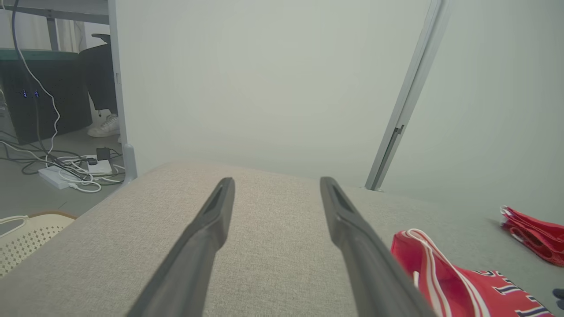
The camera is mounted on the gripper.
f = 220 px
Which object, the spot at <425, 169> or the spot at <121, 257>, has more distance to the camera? The spot at <425, 169>
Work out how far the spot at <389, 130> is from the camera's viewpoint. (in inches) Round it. 30 in
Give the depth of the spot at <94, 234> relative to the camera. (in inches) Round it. 12 in
